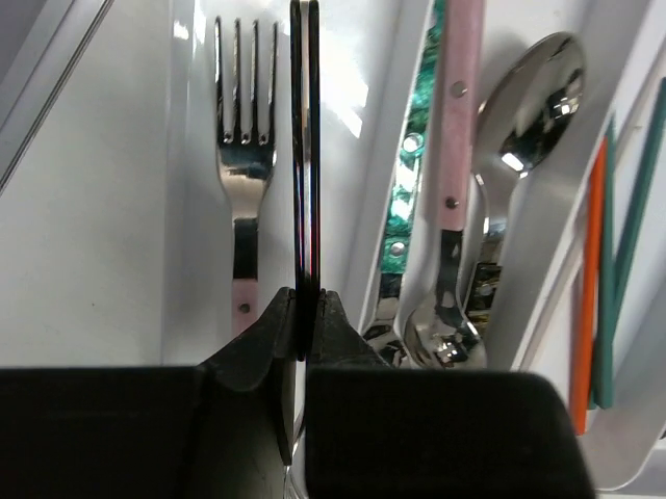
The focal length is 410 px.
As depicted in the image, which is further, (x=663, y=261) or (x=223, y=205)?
(x=663, y=261)

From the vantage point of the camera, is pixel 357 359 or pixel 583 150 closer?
pixel 357 359

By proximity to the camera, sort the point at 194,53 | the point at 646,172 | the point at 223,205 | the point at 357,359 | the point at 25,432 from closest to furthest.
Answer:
the point at 25,432 → the point at 357,359 → the point at 194,53 → the point at 223,205 → the point at 646,172

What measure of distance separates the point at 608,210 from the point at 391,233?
4.34 inches

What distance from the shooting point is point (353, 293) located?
196mm

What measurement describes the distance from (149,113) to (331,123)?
0.239ft

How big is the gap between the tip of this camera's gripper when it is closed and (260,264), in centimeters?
4.7

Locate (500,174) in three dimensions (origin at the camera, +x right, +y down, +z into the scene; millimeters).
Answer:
(76, -35, 178)

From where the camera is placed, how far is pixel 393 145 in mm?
172

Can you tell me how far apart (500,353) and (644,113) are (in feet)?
0.434

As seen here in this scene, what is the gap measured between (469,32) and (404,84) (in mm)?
31

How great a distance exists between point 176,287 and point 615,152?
0.217 m

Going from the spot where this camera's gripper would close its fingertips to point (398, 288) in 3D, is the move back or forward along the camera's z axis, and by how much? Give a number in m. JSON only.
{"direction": "forward", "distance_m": 0.045}

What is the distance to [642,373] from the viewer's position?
238mm

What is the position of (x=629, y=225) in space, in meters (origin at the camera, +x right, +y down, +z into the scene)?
(0.158, -0.015, 0.209)

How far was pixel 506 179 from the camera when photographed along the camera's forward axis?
0.589 ft

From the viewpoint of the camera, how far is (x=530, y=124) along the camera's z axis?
15.7 centimetres

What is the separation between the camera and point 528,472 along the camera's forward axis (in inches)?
1.14

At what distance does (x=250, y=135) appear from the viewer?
16.5cm

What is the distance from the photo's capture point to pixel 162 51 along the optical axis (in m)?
0.153

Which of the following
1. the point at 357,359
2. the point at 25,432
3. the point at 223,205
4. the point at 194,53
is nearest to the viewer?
the point at 25,432

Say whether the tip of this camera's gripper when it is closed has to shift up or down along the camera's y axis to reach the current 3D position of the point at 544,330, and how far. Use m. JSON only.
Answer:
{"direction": "down", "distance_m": 0.026}

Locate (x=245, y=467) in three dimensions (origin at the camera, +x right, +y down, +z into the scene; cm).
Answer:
(-1.3, 3.5, 6.6)

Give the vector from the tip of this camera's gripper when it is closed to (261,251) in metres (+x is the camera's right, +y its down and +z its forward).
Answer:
(-0.023, -0.018, 0.037)

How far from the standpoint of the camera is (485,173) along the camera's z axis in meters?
0.181

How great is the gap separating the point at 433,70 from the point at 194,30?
0.303 feet

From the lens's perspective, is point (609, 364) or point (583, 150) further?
point (609, 364)
